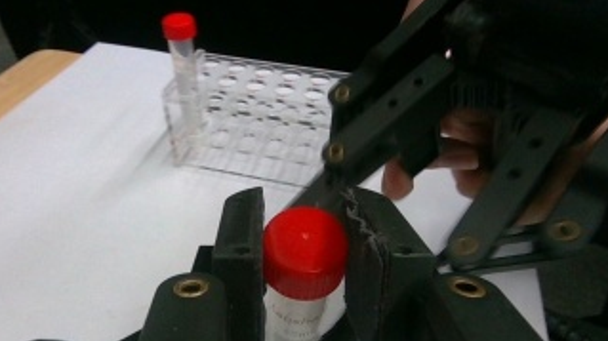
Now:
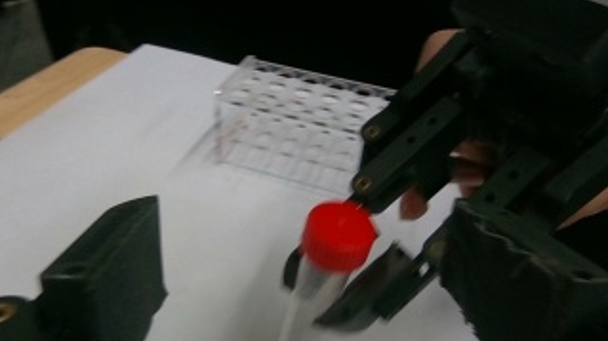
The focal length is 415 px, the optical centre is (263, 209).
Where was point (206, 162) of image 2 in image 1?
[164, 166]
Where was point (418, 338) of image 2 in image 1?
hidden
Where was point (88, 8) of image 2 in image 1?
[49, 5]
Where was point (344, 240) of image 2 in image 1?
moved
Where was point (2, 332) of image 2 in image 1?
on the gripper
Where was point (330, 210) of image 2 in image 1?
moved
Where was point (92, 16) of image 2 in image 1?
[54, 13]
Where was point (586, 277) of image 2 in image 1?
on the gripper
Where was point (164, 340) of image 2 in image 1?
out of view
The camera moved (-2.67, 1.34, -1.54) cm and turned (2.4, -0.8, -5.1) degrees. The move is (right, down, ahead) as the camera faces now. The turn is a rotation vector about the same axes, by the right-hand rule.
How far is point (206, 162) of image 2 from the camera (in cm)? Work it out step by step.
Same point in image 1: (164, 166)
Lens distortion: small
Without the rotation = (164, 166) rotated by (-2.4, 0.8, 5.1) degrees = (174, 175)
Shift in x = 174 − 206 = -32 px
Pixels from centre = 174 − 263 = -89 px
Depth = (focal length × move right − pixels from centre × move ahead) / shift = (415 × (-2.67) − (-89) × (-1.54)) / (-32) = (-1108.05 − 137.06) / (-32) = -1245.11 / (-32) = 38.9 cm
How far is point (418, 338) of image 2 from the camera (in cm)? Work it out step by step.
Same point in image 1: hidden, so can't triangulate
Estimated depth ≈ 27.2 cm
